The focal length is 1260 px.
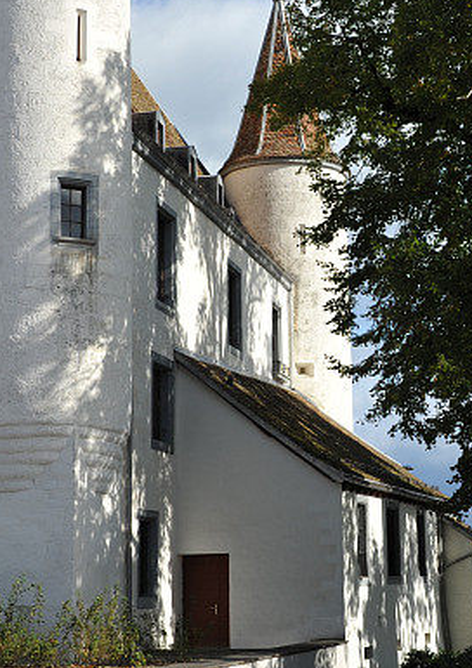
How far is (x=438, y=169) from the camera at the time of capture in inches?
850

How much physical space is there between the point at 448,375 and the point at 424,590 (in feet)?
52.3

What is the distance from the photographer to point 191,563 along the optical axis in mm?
25336

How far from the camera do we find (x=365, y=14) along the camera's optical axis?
22.2 meters

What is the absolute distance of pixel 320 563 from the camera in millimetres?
24338

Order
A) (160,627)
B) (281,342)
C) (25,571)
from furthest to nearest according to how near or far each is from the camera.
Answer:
(281,342)
(160,627)
(25,571)

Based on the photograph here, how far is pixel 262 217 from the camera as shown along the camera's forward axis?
38.6 m

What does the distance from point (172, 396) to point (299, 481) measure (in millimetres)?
3161

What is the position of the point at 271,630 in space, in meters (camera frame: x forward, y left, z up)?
(24.70, -0.70, -5.70)

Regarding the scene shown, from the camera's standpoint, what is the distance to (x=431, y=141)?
22.0 metres

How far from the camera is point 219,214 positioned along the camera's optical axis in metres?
29.4

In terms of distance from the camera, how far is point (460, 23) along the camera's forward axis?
1950 cm

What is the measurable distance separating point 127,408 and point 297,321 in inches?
672

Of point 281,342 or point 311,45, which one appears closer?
point 311,45

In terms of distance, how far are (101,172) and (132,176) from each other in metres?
1.47

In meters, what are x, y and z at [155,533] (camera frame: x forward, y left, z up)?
(24.27, 1.51, -3.75)

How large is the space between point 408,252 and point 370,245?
2.47 metres

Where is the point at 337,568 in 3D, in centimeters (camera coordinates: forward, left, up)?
(2418, -194, -444)

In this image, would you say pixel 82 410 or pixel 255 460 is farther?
pixel 255 460

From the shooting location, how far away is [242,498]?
25.1m

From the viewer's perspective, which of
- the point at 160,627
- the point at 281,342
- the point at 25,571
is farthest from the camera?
the point at 281,342

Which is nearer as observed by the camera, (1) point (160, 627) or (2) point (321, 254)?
(1) point (160, 627)

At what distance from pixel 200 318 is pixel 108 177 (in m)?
6.82
